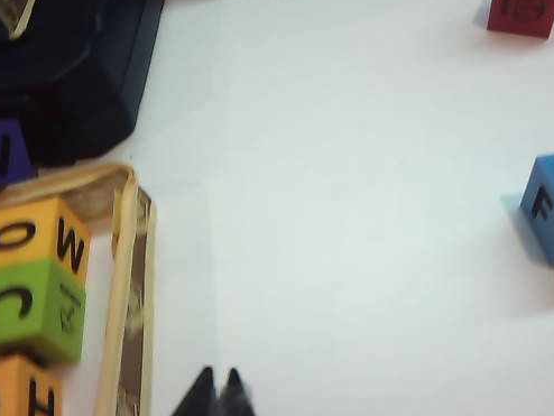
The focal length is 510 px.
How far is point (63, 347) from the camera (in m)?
0.31
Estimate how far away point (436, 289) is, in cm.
30.8
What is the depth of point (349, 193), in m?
0.36
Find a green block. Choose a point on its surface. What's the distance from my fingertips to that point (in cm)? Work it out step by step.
Where the fingertips would meet: at (218, 388), depth ≈ 9.5 cm
Green block: at (26, 306), depth ≈ 29.5 cm
Ahead = object depth − fingertip depth = 29.5 − 9.5 = 20.0 cm
Right of the fingertips ≈ -13.1 cm
Down from the fingertips ≈ 3.3 cm
Distance = √(ahead² + right² + down²) = √(20.0² + (-13.1)² + 3.3²) = 24.1 cm
